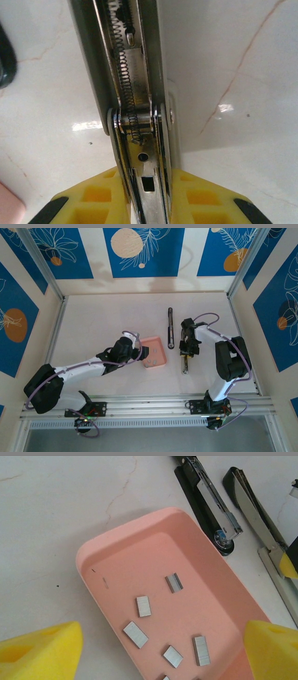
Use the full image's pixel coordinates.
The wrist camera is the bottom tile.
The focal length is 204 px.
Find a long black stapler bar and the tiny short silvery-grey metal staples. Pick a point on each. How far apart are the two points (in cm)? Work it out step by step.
Long black stapler bar: at (201, 509), depth ≈ 28.3 cm
Tiny short silvery-grey metal staples: at (143, 606), depth ≈ 20.3 cm
Offset across the image ≈ 13.6 cm
Depth offset = 28.3 − 20.3 = 8.0 cm
Straight-line distance = √(offset across the image² + depth offset²) = √(13.6² + 8.0²) = 15.8 cm
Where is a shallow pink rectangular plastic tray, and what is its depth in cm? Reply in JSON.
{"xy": [105, 547], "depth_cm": 19.9}
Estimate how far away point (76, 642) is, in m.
0.09
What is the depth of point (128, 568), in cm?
21.9
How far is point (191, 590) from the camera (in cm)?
23.3
